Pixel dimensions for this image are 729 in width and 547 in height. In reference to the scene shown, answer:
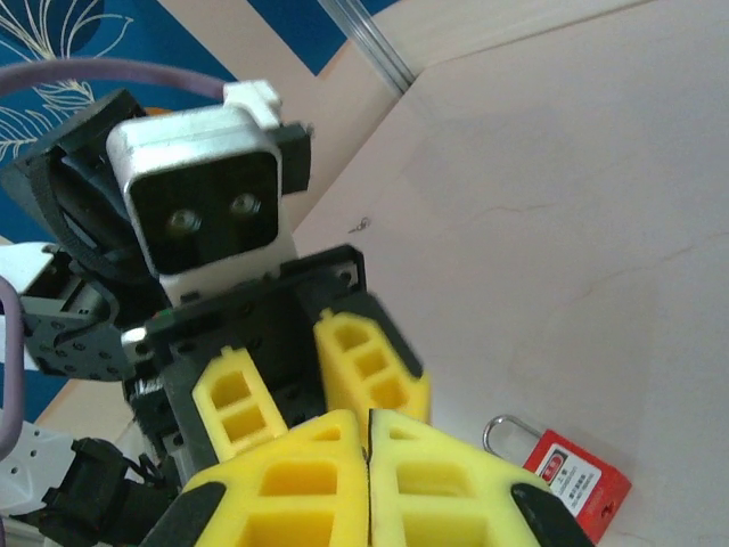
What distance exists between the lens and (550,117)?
47.7 centimetres

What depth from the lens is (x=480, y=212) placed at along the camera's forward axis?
1.519 ft

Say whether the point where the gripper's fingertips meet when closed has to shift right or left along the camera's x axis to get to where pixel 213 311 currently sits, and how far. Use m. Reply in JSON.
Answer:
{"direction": "left", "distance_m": 0.051}

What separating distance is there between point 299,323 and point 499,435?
20.2 cm

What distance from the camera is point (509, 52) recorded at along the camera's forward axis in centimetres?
63.5

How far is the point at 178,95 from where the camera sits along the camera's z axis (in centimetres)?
70.7

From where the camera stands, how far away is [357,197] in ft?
2.271

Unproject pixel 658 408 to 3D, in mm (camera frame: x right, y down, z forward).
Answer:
(166, 75, 248)

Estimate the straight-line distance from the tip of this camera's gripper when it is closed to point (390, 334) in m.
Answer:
0.057

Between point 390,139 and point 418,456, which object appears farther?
point 390,139

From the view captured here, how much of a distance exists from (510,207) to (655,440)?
0.249 meters

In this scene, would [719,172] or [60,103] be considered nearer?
[719,172]

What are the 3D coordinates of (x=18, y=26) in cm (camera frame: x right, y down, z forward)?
(-46.6, -33.4, 60.3)

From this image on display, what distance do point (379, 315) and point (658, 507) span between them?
18.8 centimetres

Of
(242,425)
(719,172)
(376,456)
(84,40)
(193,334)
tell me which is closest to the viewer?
(376,456)

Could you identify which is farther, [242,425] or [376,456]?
[242,425]

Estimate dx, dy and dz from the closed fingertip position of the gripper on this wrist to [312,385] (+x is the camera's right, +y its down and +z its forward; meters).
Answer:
(-0.021, 0.012, 0.088)

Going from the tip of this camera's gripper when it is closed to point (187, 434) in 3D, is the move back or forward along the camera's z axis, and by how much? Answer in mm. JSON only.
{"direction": "forward", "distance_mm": 26}

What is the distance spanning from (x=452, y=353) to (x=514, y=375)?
2.47 inches

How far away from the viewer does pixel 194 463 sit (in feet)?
0.377

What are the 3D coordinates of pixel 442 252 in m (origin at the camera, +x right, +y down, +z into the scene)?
(0.083, -0.022, 0.465)

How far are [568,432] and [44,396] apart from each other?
765mm

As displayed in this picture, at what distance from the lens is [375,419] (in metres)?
0.085

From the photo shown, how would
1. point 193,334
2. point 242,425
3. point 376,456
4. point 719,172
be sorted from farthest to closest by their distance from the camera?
point 719,172 > point 193,334 > point 242,425 > point 376,456

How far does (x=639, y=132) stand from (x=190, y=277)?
0.392 m

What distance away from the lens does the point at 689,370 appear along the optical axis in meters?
0.248

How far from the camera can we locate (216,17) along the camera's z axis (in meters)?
0.712
